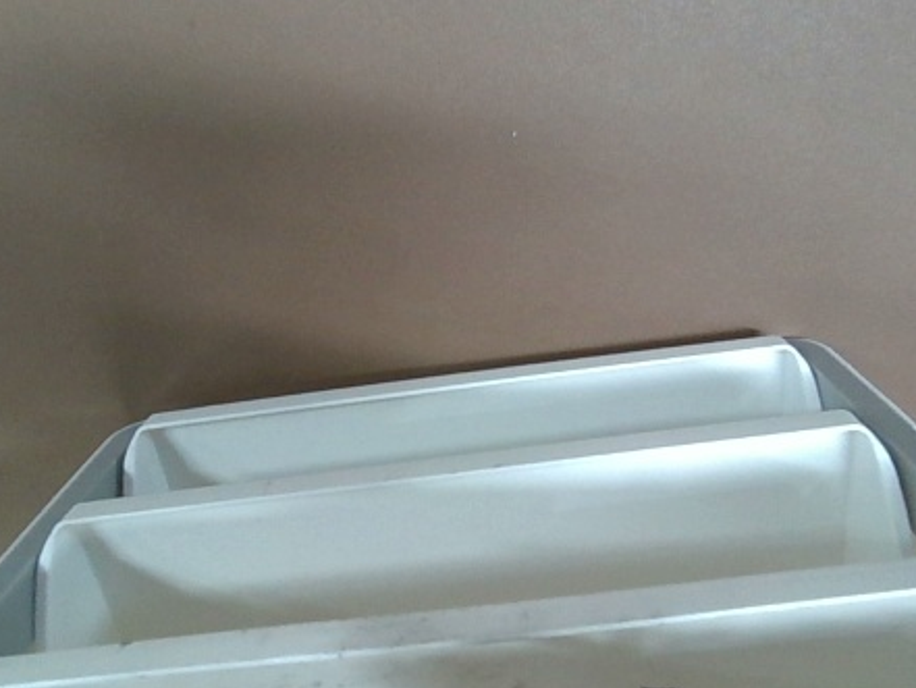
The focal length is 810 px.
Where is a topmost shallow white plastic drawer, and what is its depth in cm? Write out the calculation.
Pixel: (725, 381)
Opposite edges: (127, 455), (809, 371)
Size in the image = sqrt((809 - 127)^2 + (455 - 371)^2) = 687 px
Actual size: about 25.5 cm
Depth = focal length * actual size / size in the image = 810 * 25.5 / 687 = 30.1 cm
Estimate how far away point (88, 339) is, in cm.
31.7
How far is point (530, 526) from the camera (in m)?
0.250
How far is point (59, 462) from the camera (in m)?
0.342
